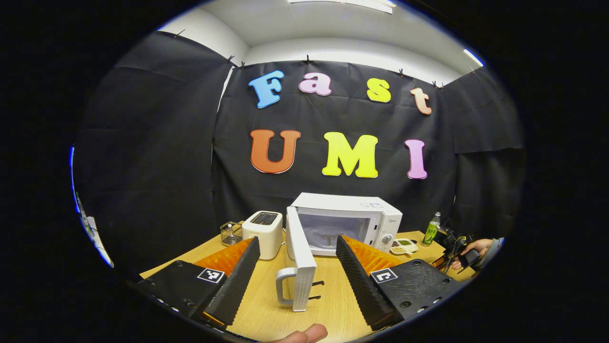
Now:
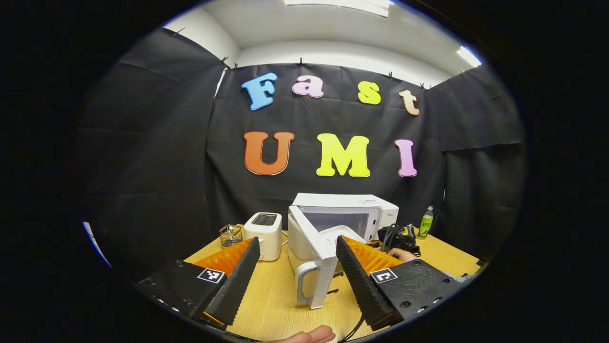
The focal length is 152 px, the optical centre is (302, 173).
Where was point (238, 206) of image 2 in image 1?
[244, 203]
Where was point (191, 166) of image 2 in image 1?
[198, 164]
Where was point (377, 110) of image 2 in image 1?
[387, 108]
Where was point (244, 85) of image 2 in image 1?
[251, 84]
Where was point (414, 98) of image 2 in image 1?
[426, 96]
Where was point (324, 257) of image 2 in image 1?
[300, 265]
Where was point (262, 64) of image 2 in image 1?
[269, 61]
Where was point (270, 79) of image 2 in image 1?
[276, 77]
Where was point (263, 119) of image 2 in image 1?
[269, 117]
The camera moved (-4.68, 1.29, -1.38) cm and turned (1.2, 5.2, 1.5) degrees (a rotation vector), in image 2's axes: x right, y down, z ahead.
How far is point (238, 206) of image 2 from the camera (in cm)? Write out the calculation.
Match in image 1: (244, 203)
Lens distortion: too large to triangulate
Estimated depth ≈ 84.3 cm
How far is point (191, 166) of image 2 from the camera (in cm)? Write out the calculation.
Match in image 1: (198, 164)
Lens distortion: too large to triangulate
Estimated depth ≈ 69.6 cm
